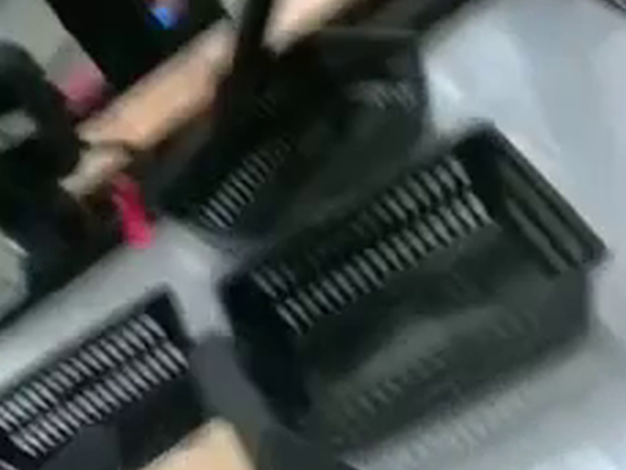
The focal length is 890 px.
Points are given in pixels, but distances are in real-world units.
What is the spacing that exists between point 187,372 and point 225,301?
0.064 metres

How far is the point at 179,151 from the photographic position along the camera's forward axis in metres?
0.572

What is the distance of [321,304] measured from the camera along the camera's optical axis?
18.98 inches

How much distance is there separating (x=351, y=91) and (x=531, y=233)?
0.180 metres

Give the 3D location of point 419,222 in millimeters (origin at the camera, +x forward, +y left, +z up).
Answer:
(476, -50, 5)

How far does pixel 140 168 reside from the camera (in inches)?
25.07

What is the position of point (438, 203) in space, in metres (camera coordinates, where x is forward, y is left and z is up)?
(0.472, -0.059, 0.015)

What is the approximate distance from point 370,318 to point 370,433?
80 mm

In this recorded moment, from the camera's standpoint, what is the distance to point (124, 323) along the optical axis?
0.479 m

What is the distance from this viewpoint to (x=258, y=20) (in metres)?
0.577

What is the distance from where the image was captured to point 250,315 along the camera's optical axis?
47.1cm

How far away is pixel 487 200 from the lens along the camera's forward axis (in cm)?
47.7

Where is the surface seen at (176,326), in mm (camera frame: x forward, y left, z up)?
(490, 77, -51)

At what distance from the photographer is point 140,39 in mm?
987

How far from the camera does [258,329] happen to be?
18.58 inches

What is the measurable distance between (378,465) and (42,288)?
291 millimetres

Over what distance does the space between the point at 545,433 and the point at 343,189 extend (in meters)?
0.171

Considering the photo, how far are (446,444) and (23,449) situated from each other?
24.0 cm
